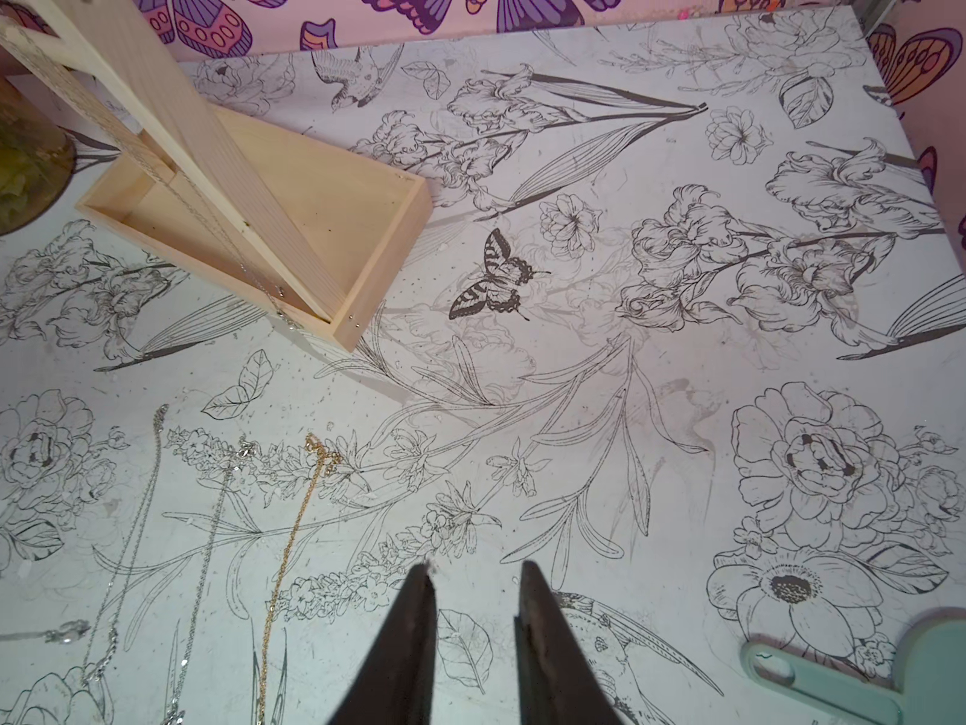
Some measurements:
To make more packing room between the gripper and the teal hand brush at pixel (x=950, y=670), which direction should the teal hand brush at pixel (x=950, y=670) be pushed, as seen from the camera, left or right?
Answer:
right
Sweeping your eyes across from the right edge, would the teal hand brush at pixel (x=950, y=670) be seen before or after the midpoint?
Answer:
before
